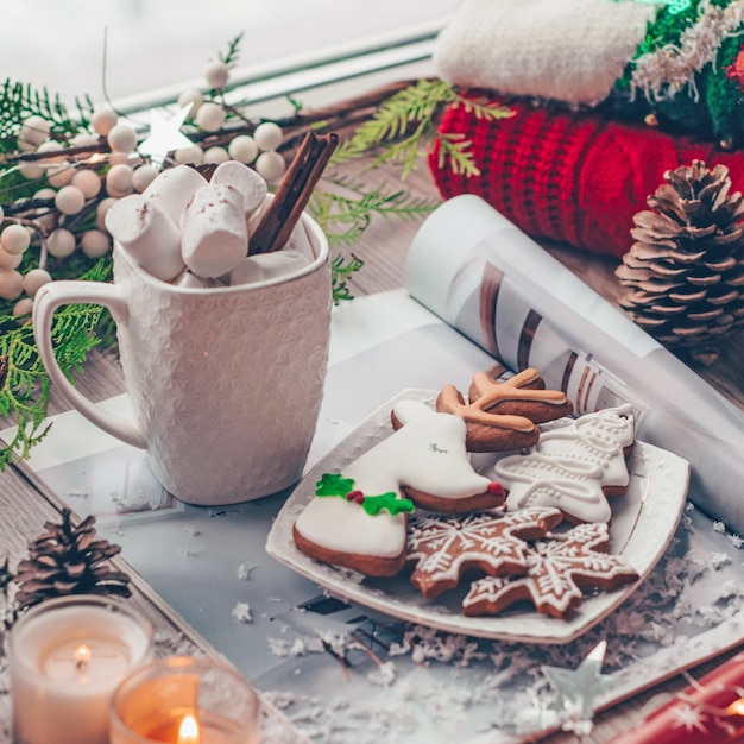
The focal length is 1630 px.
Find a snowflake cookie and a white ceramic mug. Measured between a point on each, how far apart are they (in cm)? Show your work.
Snowflake cookie: pixel (555, 574), depth: about 69.2 cm
White ceramic mug: pixel (212, 373), depth: about 70.6 cm
Difference in the image plane: about 17.0 cm
Depth difference = 70.6 - 69.2 = 1.4 cm
Distance = sqrt(difference in the image plane^2 + depth difference^2) = sqrt(17.0^2 + 1.4^2) = 17.1 cm
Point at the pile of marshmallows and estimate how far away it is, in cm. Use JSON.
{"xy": [201, 227], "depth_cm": 68.6}
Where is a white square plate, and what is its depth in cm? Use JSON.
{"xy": [445, 613], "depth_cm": 69.1}
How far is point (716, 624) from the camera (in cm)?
70.9
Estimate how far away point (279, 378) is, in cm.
72.1
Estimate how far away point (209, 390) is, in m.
0.71
